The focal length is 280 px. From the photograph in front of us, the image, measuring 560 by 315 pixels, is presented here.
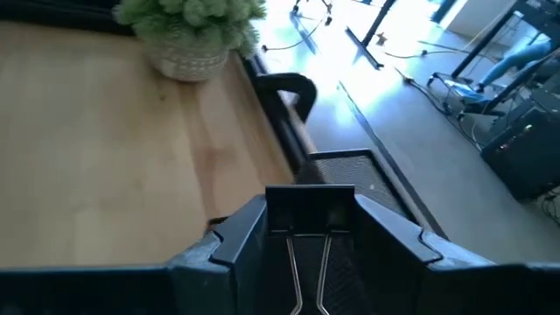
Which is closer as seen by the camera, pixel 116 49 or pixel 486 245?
pixel 116 49

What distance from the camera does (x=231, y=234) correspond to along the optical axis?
71mm

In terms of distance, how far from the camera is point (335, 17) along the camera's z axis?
321.1 centimetres

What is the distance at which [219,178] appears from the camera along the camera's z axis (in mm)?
260

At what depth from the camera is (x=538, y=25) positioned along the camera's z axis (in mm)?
2242

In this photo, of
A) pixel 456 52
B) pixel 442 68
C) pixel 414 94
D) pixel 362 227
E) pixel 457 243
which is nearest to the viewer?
pixel 362 227

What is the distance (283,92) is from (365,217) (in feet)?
0.930

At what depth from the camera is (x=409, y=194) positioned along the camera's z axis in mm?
1694

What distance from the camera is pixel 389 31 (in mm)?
3505

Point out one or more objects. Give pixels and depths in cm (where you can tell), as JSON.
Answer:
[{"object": "wire handles", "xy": [325, 270]}, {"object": "black binder clip", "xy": [311, 211], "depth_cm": 10.5}]

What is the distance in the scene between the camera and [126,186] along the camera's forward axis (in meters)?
0.225

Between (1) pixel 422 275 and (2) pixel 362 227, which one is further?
(2) pixel 362 227

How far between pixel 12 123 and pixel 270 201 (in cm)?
24.8

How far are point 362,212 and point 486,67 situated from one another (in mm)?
4302

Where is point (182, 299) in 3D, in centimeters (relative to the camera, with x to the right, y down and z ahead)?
(-1.3, 1.8, 3.6)

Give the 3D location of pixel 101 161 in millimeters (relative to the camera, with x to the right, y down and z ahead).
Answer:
(-151, 3, 230)

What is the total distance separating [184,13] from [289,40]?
7.848 ft

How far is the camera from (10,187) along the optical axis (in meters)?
0.195
